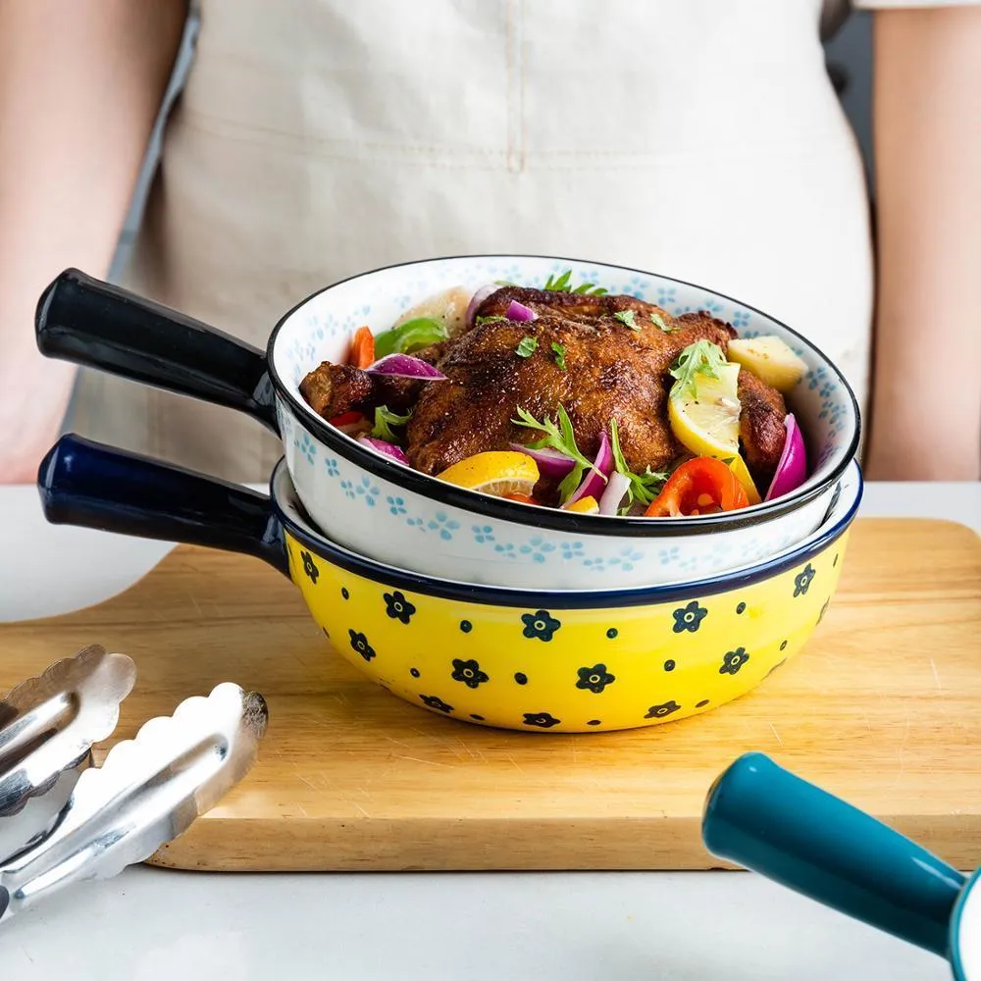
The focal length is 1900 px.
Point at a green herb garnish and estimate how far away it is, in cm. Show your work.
Location: (559, 443)
Opposite edges: (519, 405), (581, 481)
Size in the image = √((581 − 519)² + (481 − 405)²) = 98 px
Actual size ≈ 3.6 cm
Distance = focal length × actual size ÷ size in the image = 1900 × 3.6 ÷ 98 = 69.8 cm
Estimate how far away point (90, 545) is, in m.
0.903
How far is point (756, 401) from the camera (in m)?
0.731
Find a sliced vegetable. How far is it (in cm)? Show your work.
Location: (698, 490)
Opposite edges: (645, 511), (739, 482)
Size in the image = √((739 − 645)² + (511 − 482)²) = 98 px
Actual size ≈ 3.6 cm
Distance = focal length × actual size ÷ size in the image = 1900 × 3.6 ÷ 98 = 69.8 cm
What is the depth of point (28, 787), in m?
0.654
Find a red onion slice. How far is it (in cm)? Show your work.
Location: (790, 462)
Opposite edges: (782, 496), (792, 413)
Size in the image = √((792 − 782)² + (496 − 413)²) = 84 px
Actual size ≈ 3.2 cm
Distance = focal length × actual size ÷ size in the image = 1900 × 3.2 ÷ 84 = 72.4 cm
